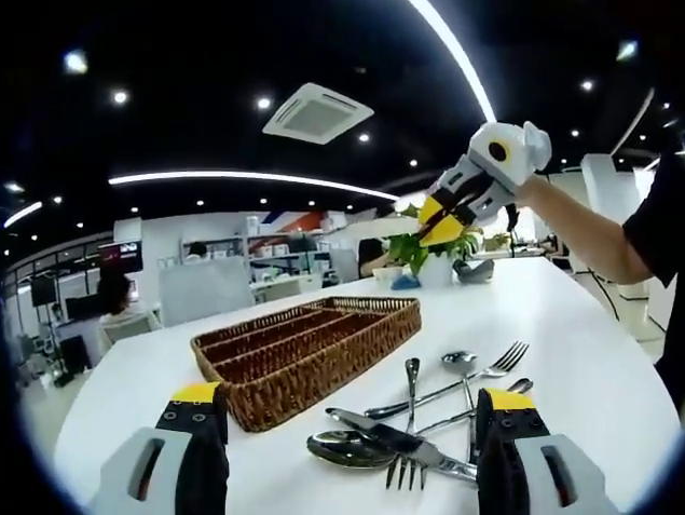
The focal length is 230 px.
Depth to the surface at 491,415, please. (in feet) Digits only.
0.2
Depth to the surface at 343,197, please. (in feet) Digits only.
18.6
Depth to the surface at 261,135, please. (in feet) Digits only.
8.7
